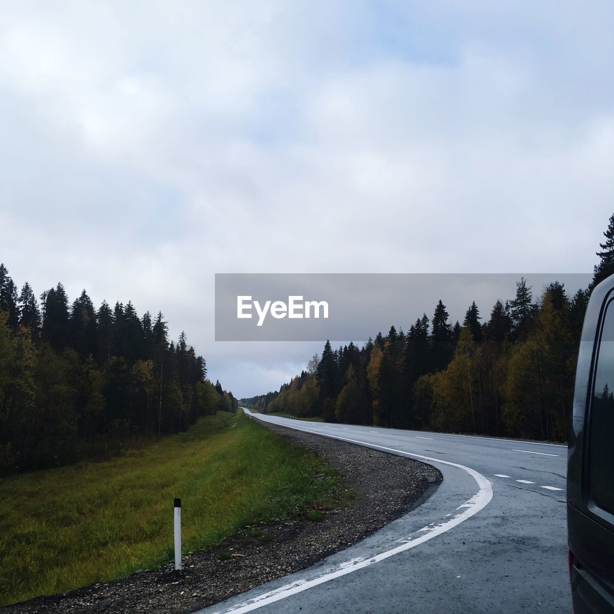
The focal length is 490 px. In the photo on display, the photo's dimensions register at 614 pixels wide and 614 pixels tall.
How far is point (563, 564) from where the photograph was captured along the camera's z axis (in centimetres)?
479

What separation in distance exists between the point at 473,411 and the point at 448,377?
13.9 ft

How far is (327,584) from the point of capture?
4.57 meters

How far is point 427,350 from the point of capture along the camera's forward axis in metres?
64.2

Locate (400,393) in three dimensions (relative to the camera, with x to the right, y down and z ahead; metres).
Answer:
(12.38, 11.49, 65.00)

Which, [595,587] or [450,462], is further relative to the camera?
[450,462]

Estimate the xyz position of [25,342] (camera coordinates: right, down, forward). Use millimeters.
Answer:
(-20547, 2610, 35781)

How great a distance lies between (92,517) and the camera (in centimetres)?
1855

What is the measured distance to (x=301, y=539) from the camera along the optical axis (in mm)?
6801

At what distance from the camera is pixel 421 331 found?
218 ft

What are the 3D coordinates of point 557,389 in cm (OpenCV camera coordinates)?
(1746, 573, 3412)

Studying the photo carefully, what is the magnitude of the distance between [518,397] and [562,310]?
791cm

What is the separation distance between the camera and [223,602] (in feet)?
14.8

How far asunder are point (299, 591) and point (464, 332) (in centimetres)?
5225

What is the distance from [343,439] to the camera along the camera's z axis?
24.8 meters

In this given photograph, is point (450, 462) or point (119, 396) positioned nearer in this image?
point (450, 462)

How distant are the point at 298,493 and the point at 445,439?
14.2 metres

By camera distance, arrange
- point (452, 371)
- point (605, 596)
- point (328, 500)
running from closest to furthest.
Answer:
1. point (605, 596)
2. point (328, 500)
3. point (452, 371)

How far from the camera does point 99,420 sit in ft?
189

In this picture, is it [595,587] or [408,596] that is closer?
[595,587]

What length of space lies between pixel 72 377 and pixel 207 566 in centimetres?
4783

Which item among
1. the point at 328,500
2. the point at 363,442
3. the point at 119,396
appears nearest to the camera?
the point at 328,500

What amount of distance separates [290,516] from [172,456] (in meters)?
34.3
